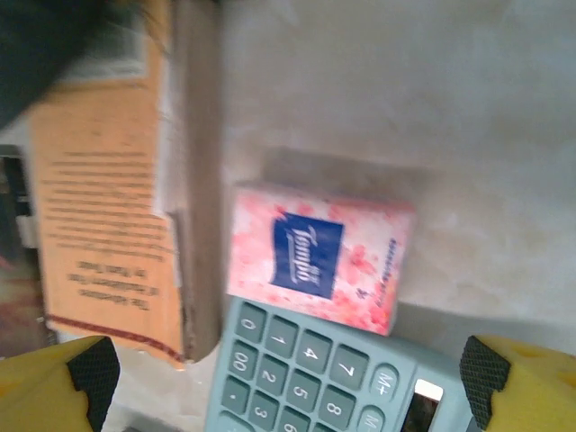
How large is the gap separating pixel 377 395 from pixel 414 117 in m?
0.124

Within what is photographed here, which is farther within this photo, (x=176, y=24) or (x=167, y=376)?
(x=167, y=376)

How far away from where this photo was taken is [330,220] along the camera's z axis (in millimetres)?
142

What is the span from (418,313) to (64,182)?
0.631 feet

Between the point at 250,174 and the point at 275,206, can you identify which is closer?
the point at 275,206

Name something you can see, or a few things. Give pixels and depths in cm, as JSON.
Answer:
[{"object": "teal calculator", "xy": [306, 377], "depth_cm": 16.9}, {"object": "orange book", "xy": [100, 206], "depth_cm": 18.1}, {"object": "pink tissue pack", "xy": [319, 256], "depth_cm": 14.6}]

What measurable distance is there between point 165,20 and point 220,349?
0.160 meters

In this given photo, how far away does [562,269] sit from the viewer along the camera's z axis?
0.146 metres

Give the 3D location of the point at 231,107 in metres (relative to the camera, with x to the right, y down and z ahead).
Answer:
(-0.028, -0.056, 0.176)

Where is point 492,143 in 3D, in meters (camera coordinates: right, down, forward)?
(0.085, -0.032, 0.146)

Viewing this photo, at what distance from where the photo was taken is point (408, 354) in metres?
0.152

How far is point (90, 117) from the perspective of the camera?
17.4cm

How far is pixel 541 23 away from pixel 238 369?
203 mm

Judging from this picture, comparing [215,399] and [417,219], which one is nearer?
[417,219]

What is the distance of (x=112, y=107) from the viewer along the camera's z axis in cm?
16.9

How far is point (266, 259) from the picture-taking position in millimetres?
153

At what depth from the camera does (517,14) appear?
13.7 centimetres

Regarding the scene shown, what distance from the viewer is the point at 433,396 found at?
0.476ft
